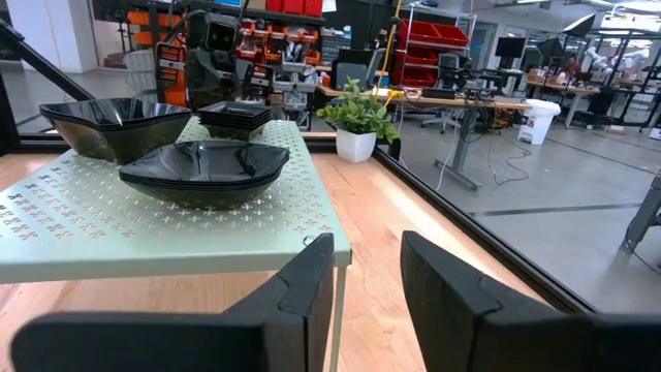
Guess how far the point at 634,110 is from the lens.
=> Around 4.60 metres
Guess how far the point at 398,61 is from the lens.
=> Around 4.13 metres
Guess how far the point at 541,70 is from the lens.
=> Around 4.39 metres
Guess how far the point at 634,179 is from the lens.
=> Around 3.65 metres
Guess how far the point at 634,61 is from the lens.
=> Around 4.26 metres
